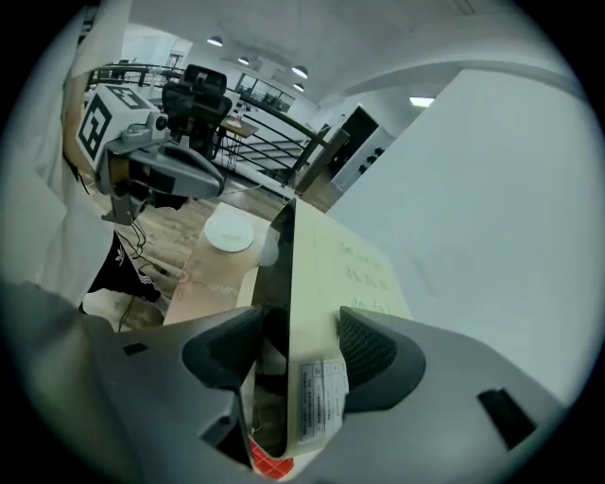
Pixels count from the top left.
Checking: how far is the dark door at (275,284) from my camera right now in centimeters? Number only.
=> 10.8
What depth would a depth sensor at the camera report for the toaster oven at (327,273) in centimeters? Number only.
=> 11.3
what's the real distance the dark door at (275,284) to the toaster oven at (327,273)
[centimeters] Number only.
=> 4.3
Tell me which of the point at (258,309) and the point at (232,129) sits nearer to the lens.
=> point at (258,309)
What's the z-distance of the point at (313,283) from the camera in centimeters? Number only.
=> 10.4
For this image, determine the depth of the point at (368,217). [centimeters] Number only.
=> 69.2
How far do you reckon the point at (368,217) is from the point at (258,309) in centimeters? Number only.
=> 72.1
How far is the point at (369,209) from me, looking through this camera in centimeters? Number only.
=> 70.8
